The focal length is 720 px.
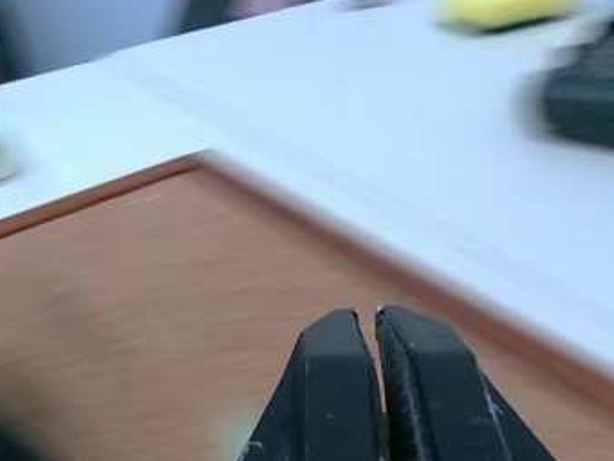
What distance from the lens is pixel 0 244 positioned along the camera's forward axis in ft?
1.136

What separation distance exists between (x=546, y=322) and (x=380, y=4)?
1.812ft

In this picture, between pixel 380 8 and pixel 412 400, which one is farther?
pixel 380 8

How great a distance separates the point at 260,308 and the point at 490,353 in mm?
90

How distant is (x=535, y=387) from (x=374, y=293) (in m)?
0.076

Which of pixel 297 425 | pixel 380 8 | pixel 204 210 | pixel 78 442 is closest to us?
pixel 297 425

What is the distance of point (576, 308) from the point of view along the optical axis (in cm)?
28.1

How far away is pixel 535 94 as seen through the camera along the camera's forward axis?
42.3 cm

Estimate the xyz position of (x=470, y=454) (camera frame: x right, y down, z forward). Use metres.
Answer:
(0.015, 0.021, 0.065)

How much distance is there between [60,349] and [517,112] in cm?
32.6

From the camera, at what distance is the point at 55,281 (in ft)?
1.019

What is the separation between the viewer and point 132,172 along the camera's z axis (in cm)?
43.8

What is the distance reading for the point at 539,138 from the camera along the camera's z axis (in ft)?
1.404

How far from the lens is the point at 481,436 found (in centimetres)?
6.7

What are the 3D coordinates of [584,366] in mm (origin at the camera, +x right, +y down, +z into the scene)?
(91, 45, 233)

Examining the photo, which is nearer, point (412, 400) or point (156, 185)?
point (412, 400)

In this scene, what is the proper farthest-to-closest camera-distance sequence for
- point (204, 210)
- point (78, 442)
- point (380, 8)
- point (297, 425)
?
point (380, 8), point (204, 210), point (78, 442), point (297, 425)

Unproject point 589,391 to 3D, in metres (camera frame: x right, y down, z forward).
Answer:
(0.089, 0.051, 0.223)

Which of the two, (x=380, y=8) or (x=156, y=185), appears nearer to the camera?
(x=156, y=185)

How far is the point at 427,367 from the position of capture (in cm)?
7.5

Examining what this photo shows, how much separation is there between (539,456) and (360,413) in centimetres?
1.8

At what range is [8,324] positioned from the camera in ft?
0.934

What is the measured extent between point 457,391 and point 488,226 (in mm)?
280
